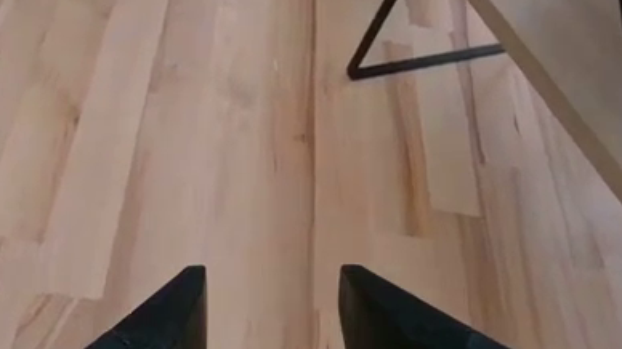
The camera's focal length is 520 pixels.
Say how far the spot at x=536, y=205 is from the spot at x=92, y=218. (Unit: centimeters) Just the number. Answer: 35
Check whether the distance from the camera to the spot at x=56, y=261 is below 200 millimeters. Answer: No
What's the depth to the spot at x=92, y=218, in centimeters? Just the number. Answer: 34
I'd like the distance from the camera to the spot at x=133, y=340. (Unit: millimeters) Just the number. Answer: 67
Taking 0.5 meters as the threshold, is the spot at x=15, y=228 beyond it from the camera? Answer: No
